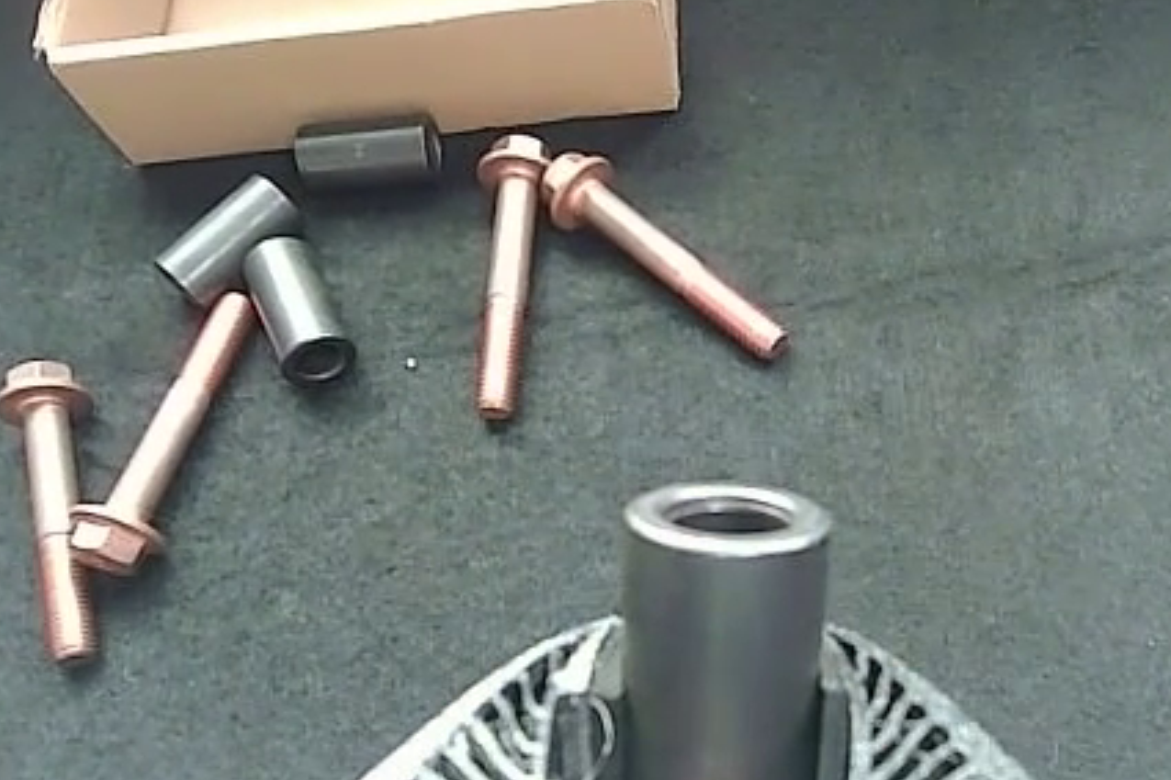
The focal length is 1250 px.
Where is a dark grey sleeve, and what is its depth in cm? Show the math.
Location: (723, 684)
Opposite edges: (624, 690), (819, 696)
Size in pixels = √((819 − 624)² + (696 − 690)²) = 195 px
Actual size ≈ 1.9 cm
Distance from the camera = focal length × actual size ÷ size in pixels = 1250 × 1.9 ÷ 195 = 12.2 cm
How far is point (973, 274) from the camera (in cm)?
31.5
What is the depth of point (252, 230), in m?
0.327
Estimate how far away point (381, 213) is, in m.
0.347
